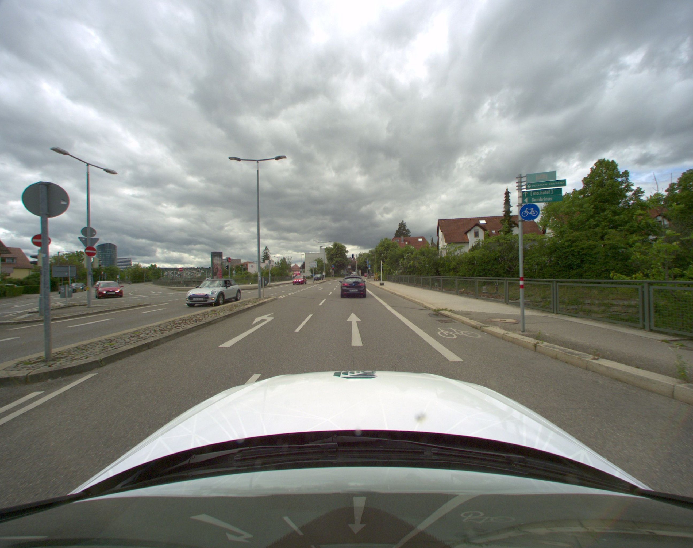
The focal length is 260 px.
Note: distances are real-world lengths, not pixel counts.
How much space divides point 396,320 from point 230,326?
5.14 meters

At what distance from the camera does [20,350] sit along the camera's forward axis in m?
5.76

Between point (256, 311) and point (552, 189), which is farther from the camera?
point (256, 311)

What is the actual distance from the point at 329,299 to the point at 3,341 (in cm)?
1193

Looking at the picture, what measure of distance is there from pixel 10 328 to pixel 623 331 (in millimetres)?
17655

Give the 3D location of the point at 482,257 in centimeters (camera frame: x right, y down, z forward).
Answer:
(1676, -193, 3319)

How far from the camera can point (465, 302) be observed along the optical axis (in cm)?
1167

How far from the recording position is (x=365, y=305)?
41.8 ft

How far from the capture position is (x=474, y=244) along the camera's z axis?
1610 inches

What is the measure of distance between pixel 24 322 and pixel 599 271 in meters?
40.9

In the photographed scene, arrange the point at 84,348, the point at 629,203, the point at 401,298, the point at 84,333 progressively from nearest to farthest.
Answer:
the point at 84,348 → the point at 84,333 → the point at 401,298 → the point at 629,203

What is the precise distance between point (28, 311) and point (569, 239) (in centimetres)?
4408

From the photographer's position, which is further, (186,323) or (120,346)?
(186,323)

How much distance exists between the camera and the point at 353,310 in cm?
1094

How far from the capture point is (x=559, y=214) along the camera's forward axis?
103ft

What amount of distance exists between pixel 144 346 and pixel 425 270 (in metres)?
36.7

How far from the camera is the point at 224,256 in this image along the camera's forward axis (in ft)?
103

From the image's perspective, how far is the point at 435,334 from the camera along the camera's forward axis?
21.3 ft

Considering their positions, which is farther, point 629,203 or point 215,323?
point 629,203

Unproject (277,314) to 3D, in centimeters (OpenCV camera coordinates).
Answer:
(-290, 160, 1015)

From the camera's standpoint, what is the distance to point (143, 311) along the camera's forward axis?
40.2 feet

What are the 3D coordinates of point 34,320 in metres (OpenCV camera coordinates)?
(-12.05, 1.80, 9.86)

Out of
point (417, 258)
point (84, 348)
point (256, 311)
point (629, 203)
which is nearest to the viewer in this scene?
point (84, 348)
